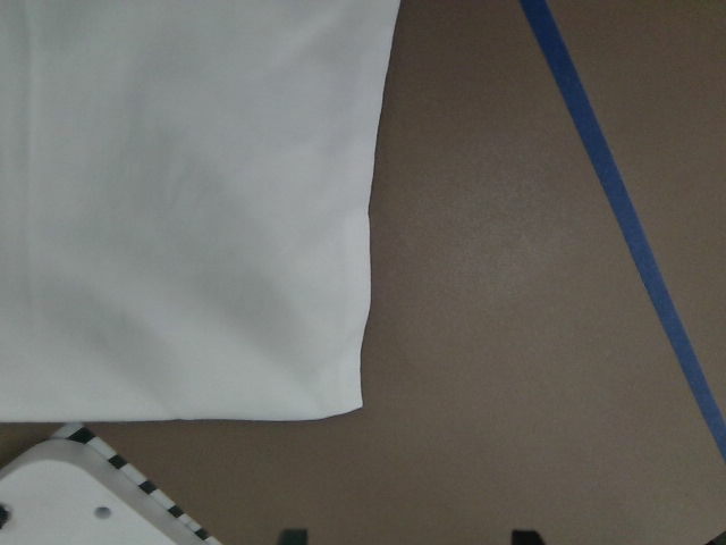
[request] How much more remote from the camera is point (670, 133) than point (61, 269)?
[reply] 0.036 meters
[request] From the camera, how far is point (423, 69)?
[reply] 0.215 meters
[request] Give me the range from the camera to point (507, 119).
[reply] 0.228 meters
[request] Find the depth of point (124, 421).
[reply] 0.237 meters
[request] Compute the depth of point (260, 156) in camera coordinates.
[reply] 0.210 meters
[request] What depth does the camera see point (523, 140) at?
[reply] 0.233 meters
